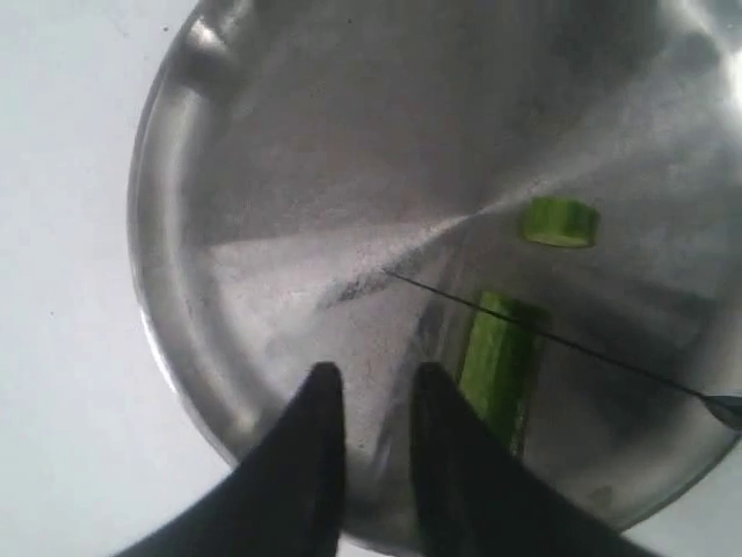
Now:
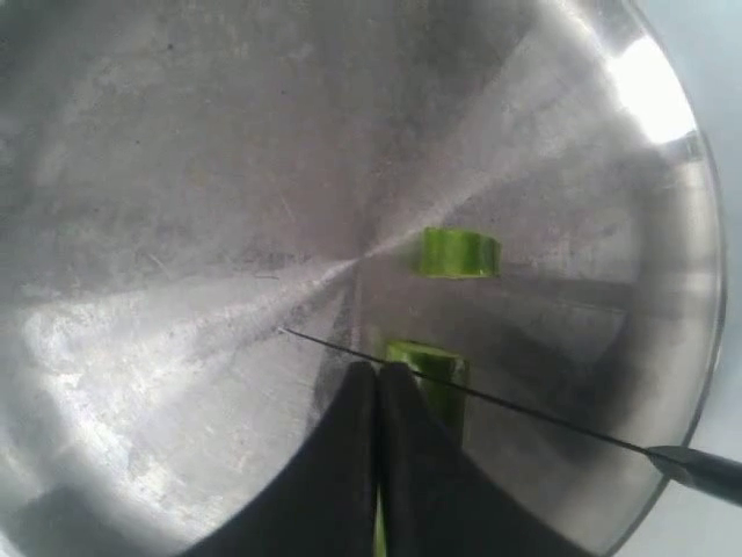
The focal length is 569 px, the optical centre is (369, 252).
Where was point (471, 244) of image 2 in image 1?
[572, 214]
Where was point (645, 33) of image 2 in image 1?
out of view
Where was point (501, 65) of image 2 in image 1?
[629, 64]
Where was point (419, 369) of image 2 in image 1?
[509, 311]
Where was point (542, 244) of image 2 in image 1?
[639, 228]
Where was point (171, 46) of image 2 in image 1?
[349, 20]
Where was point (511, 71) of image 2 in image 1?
[638, 70]
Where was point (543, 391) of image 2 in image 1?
[616, 356]
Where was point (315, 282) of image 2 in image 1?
[433, 229]
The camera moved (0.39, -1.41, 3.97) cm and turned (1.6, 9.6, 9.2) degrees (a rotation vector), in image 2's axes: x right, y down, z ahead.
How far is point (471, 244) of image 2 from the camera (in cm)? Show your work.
Match in image 1: (572, 214)
Lens distortion: small
With the camera's turn undone = (572, 214) rotated by (-1.6, -9.6, -9.2) degrees = (463, 208)
Disparity in y = 208 - 244 = -36 px
Pixels from centre = 208 - 252 = -44 px
Depth = (focal length * move down - pixels from centre * move ahead) / disparity = (569 * (-1.41) - (-44) * 3.97) / (-36) = (-802.29 - (-174.68)) / (-36) = -627.61 / (-36) = 17.4 cm
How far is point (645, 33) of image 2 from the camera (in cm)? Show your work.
Match in image 1: out of view, so can't triangulate
Depth ≈ 21.7 cm
